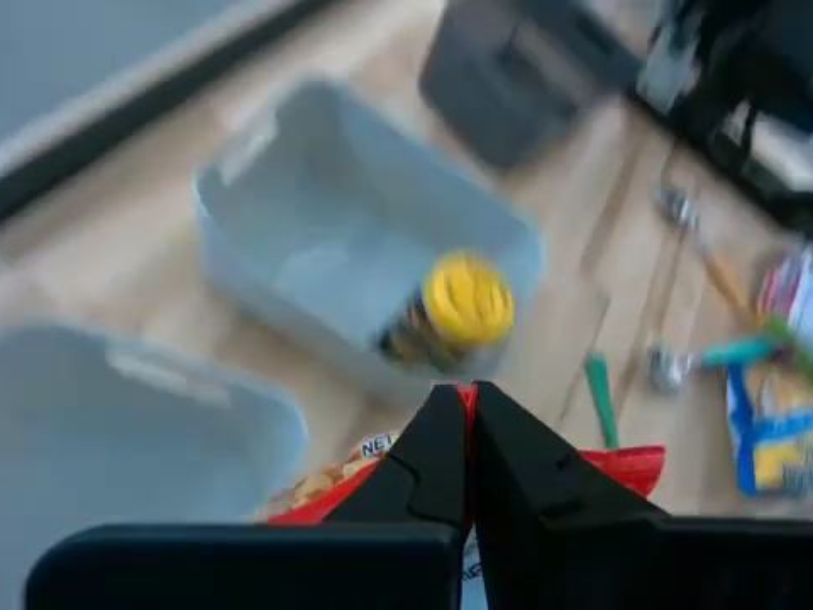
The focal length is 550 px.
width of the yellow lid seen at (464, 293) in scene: 2 inches
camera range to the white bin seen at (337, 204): 16 inches
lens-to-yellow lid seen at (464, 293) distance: 11 inches
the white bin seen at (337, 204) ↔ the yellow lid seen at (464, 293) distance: 7 inches
